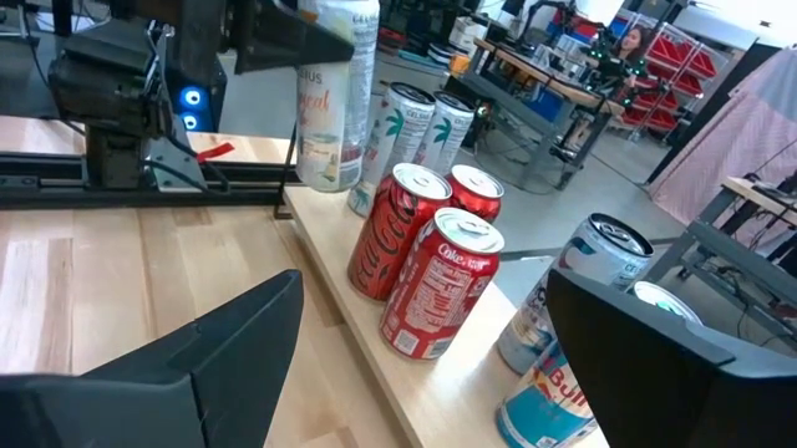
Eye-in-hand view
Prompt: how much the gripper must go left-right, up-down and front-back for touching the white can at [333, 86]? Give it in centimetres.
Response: left: 5.7 centimeters, then up: 4.3 centimeters, then forward: 21.7 centimeters

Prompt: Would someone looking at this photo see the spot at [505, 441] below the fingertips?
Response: yes

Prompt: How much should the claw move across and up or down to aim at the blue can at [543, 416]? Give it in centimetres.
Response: right: 9.4 centimeters, then down: 17.4 centimeters

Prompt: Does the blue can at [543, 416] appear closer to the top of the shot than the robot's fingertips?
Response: no

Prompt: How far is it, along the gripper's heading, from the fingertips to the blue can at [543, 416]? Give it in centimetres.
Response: 12.2 centimeters

